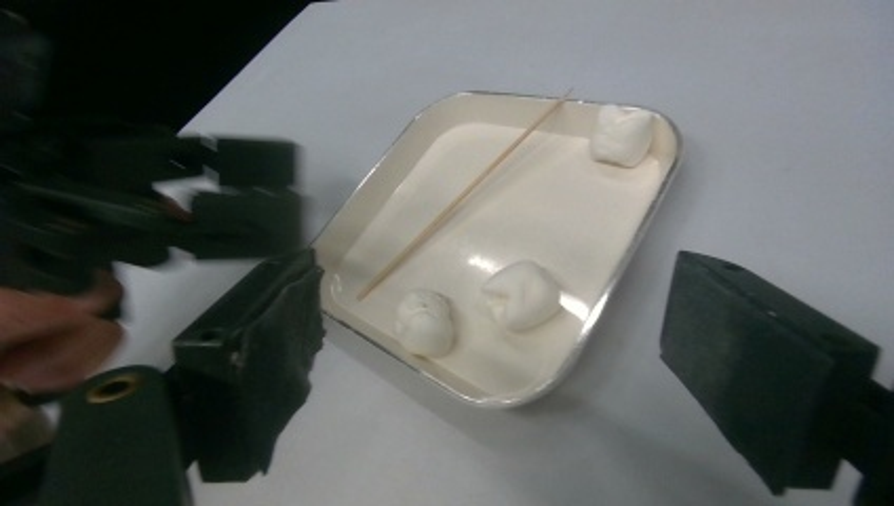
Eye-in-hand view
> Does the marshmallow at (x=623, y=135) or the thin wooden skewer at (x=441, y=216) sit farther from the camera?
the thin wooden skewer
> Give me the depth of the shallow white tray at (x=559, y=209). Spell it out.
twenty-one centimetres
